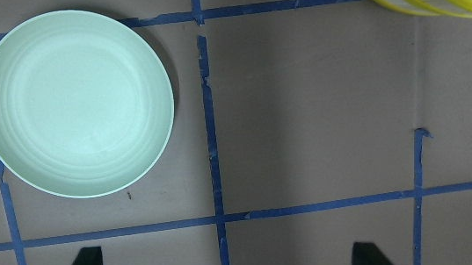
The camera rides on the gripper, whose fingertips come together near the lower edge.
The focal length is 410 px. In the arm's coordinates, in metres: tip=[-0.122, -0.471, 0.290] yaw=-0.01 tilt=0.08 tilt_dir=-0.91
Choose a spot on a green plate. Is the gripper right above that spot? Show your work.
Green plate: pixel (76, 93)
Spot straight below the gripper: (191, 113)
Gap right in the image ≈ -0.124 m
Gap up in the image ≈ 0.027 m
Image right, in the arm's axes = (cos(yaw), sin(yaw)) = (cos(-0.01), sin(-0.01)) = (1.000, -0.010)
Image up, in the arm's axes = (-sin(yaw), cos(yaw)) = (0.010, 1.000)
Move = gap right × image right + gap up × image up = -0.124 × (1.000, -0.010) + 0.027 × (0.010, 1.000) = (-0.124, 0.028) m
Goal = tip + move = (-0.122, -0.471) + (-0.124, 0.028) = (-0.246, -0.443) m
Distance to move = √((-0.124)² + 0.028²) = 0.127 m
Lined up (within 0.02 m)? 0.127 ≥ 0.02, so no
